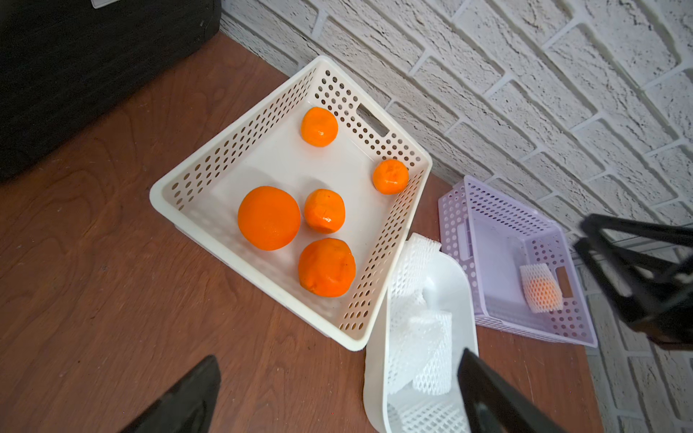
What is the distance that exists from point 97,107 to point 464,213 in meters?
0.541

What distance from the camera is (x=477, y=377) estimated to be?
8.1 cm

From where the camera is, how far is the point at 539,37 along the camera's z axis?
0.357 m

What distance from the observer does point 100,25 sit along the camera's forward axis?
223 millimetres

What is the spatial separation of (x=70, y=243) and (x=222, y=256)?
163mm

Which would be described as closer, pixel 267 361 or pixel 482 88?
pixel 267 361

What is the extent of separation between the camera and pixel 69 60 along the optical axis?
8.51 inches

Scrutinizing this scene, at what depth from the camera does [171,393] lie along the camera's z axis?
2.85 inches

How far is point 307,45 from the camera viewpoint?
0.445 meters

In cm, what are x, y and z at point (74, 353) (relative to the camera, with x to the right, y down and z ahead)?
(-24.6, 11.2, 22.3)

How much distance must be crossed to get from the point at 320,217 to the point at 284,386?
19.7cm

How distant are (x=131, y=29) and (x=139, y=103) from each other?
9.3 cm

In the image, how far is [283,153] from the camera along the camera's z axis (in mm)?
395

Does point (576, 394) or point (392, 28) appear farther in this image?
point (576, 394)

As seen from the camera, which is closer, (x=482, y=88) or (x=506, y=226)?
(x=482, y=88)

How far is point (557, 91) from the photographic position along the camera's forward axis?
0.403m

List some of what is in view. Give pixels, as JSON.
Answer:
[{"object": "foam net", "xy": [542, 289]}]

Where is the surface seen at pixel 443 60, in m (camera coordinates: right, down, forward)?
(0.173, -0.257, 0.410)
